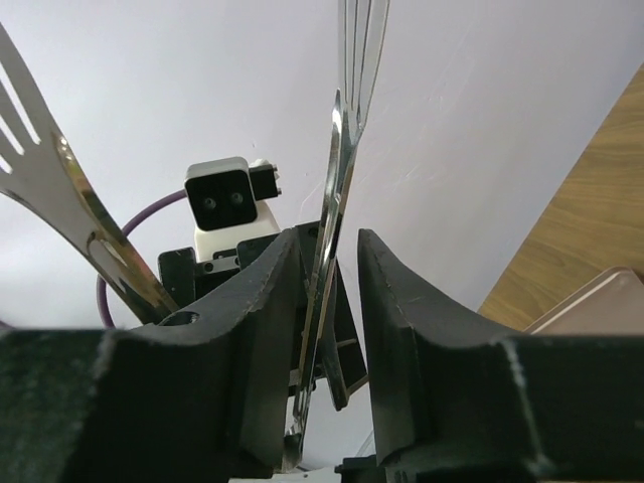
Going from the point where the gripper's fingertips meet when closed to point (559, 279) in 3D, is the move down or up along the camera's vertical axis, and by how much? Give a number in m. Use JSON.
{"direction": "down", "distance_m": 0.027}

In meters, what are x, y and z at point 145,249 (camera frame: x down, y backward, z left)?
(0.007, -0.593, 0.275)

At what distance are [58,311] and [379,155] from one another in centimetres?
56.8

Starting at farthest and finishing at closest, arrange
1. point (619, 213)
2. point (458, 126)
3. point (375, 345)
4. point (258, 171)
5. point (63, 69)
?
point (458, 126) > point (63, 69) > point (619, 213) > point (258, 171) > point (375, 345)

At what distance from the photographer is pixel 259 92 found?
24.54 inches

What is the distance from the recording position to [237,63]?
0.609 m

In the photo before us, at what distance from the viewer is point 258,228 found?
27.1cm

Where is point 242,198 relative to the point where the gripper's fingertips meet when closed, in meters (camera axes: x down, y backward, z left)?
(-0.047, -0.112, 0.055)

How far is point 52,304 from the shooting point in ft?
1.995

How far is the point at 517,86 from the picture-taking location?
2.107 feet

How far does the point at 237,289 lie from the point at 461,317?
0.177ft

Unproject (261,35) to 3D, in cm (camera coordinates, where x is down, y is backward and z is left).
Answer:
(-32.2, -60.2, 10.1)

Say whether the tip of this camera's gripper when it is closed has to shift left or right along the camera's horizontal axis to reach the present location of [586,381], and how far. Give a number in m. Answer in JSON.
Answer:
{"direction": "right", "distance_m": 0.023}

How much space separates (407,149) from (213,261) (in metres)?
0.471

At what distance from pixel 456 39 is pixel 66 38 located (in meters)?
0.571

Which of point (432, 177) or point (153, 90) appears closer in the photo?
point (153, 90)

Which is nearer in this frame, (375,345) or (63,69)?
(375,345)

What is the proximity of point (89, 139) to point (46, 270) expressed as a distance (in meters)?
0.213

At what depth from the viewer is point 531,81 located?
2.104 ft

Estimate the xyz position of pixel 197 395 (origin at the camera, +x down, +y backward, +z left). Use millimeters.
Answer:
(18, -46, 15)

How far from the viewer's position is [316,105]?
2.087ft

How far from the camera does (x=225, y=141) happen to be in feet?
2.051

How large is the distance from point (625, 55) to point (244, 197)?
0.648 metres

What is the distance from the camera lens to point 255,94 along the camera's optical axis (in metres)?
0.623

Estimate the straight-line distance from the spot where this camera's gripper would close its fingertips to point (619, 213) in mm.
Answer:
475

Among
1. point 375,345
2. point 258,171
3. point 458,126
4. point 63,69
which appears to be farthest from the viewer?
point 458,126

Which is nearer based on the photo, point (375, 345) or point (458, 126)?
point (375, 345)
